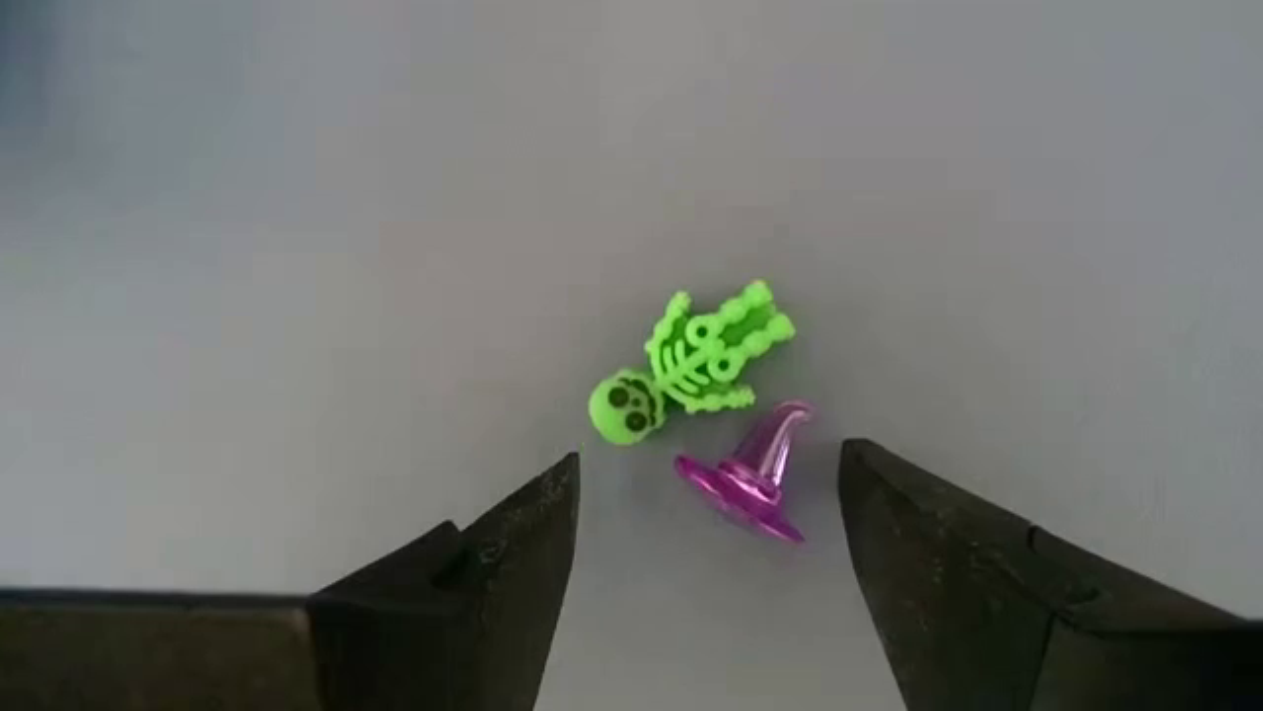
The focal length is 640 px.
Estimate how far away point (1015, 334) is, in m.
0.105
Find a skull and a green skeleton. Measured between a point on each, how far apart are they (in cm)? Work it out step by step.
Skull: at (624, 403), depth ~ 10.0 cm
Green skeleton: at (703, 346), depth ~ 9.9 cm
Gap across the image ~ 1.5 cm
Depth gap = 10.0 - 9.9 = 0.1 cm
Distance = sqrt(gap across the image**2 + depth gap**2) = sqrt(1.5**2 + 0.1**2) = 1.5 cm
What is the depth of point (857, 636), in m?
0.108
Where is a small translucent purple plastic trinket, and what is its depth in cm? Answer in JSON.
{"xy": [739, 484], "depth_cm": 10.2}
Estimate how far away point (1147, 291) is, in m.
0.103
